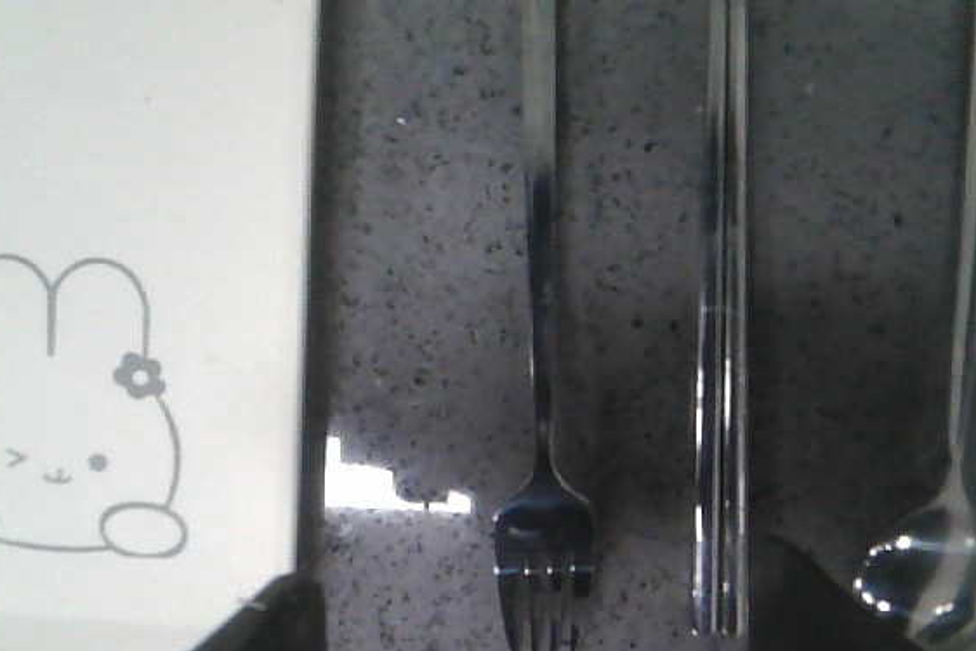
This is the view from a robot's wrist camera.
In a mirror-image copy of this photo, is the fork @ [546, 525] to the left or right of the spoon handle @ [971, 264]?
right

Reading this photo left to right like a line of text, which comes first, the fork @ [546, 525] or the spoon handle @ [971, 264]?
the fork

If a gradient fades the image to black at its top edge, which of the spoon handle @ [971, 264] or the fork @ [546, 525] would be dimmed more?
the spoon handle

